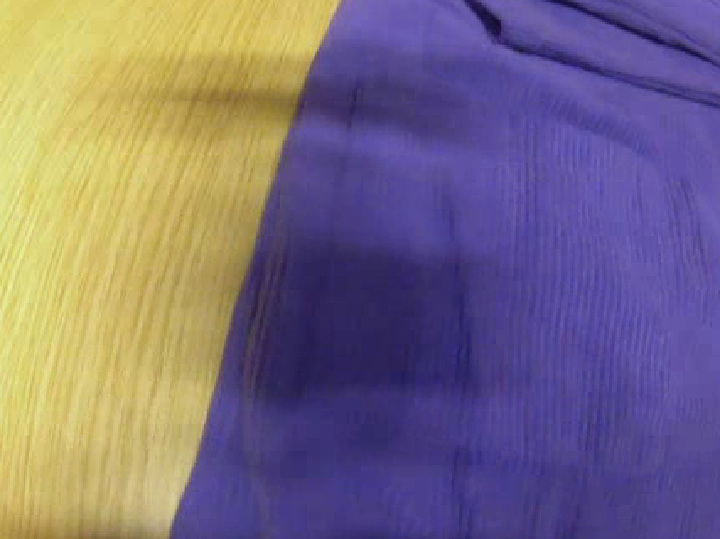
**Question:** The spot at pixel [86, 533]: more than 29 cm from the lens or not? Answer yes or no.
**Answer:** No.

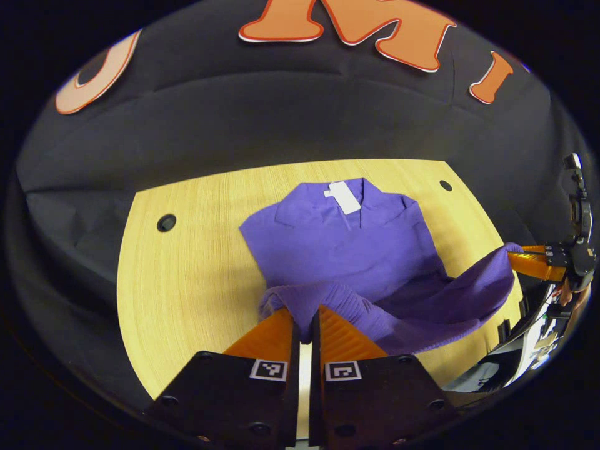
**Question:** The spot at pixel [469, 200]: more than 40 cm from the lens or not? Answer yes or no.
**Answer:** Yes.

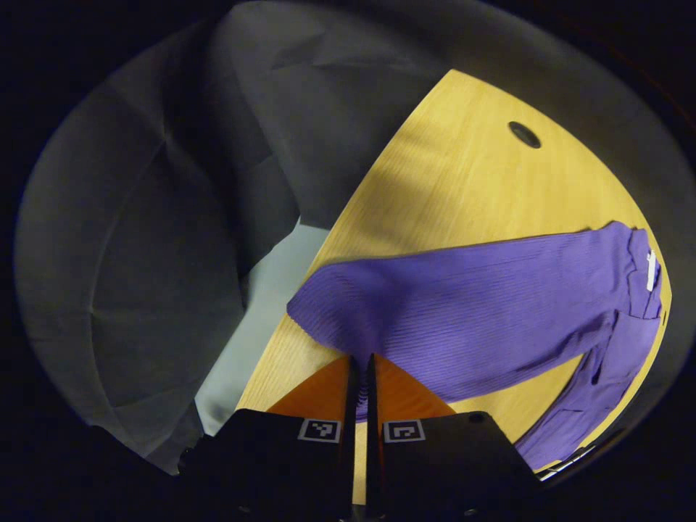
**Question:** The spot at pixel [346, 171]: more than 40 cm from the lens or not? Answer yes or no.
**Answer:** Yes.

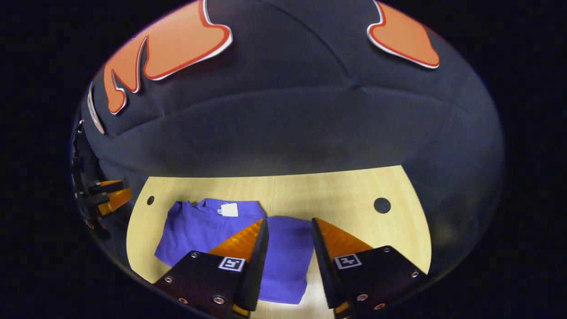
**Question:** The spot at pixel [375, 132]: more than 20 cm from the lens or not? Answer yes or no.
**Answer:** Yes.

